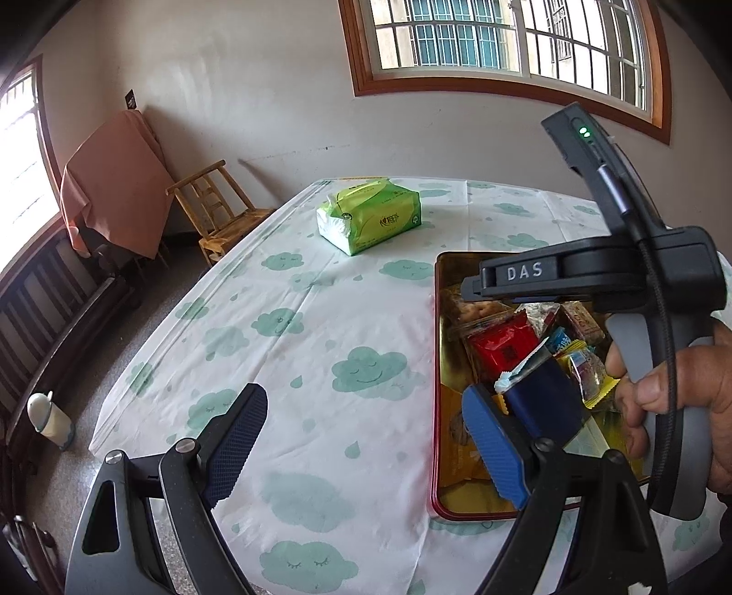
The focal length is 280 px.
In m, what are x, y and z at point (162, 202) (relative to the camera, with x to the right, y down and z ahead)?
(-1.470, -0.790, 1.542)

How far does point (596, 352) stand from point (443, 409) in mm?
176

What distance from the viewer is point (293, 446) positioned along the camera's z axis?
0.197m

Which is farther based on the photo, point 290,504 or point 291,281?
point 291,281

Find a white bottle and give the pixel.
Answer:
(48, 416)

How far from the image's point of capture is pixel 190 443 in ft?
0.229

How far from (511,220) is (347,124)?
3.448 feet

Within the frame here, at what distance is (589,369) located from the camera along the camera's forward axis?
158 millimetres

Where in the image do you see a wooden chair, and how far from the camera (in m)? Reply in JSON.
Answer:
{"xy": [220, 206], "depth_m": 1.378}

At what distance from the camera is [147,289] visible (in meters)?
1.640

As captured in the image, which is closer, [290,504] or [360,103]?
[290,504]

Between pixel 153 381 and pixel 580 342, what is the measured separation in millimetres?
443

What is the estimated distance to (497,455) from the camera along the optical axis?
0.257 feet

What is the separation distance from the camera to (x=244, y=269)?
1.307ft

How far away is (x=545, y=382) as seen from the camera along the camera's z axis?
0.528ft

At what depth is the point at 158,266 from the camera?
1818mm

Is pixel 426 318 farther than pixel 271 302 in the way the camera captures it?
No

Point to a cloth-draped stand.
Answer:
[114,182]

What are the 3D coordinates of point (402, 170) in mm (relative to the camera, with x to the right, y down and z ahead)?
(174, -649, 1186)

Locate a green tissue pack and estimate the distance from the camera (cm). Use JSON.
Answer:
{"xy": [370, 214], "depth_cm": 36.5}

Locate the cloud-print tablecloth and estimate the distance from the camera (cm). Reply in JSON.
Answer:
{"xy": [320, 339], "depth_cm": 27.7}
